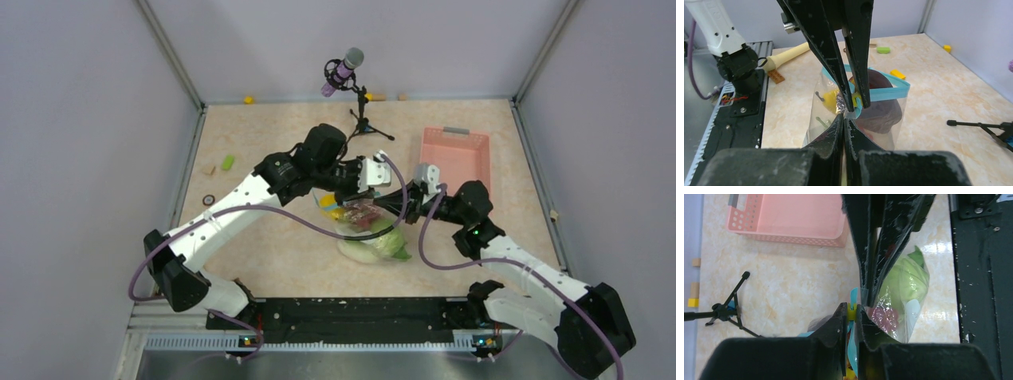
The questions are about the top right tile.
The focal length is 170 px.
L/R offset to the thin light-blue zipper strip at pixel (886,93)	4.0 cm to the right.
